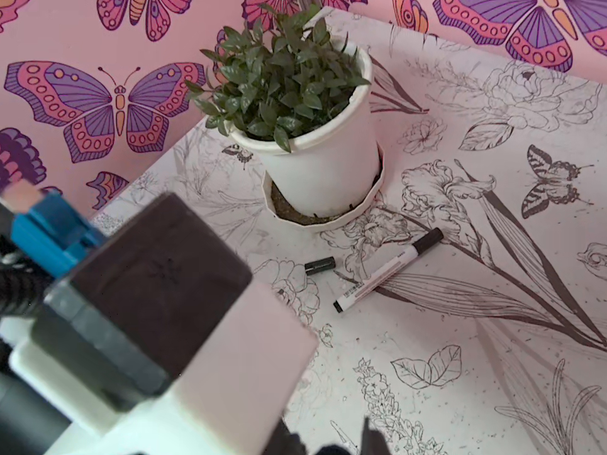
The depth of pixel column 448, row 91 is 0.570 metres.
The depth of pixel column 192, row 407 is 0.074 metres.
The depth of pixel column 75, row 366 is 0.082 metres.
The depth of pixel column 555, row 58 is 0.531 metres.
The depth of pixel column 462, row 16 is 0.601 metres.
